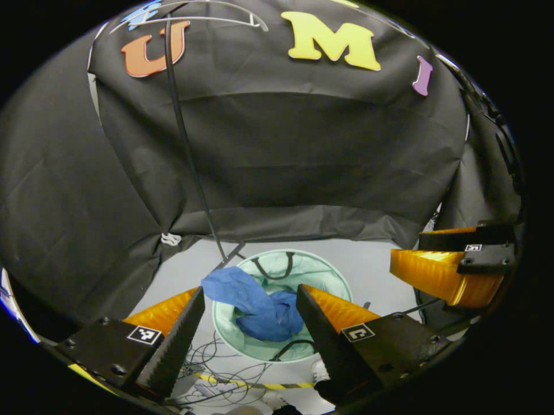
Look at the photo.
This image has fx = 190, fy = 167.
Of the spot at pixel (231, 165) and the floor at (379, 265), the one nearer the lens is the spot at pixel (231, 165).
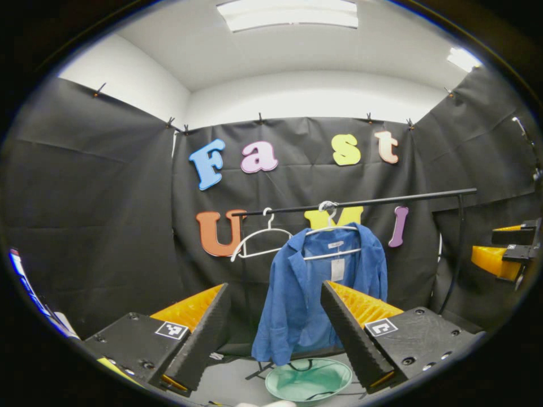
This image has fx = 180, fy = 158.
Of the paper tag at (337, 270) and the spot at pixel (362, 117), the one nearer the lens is the paper tag at (337, 270).
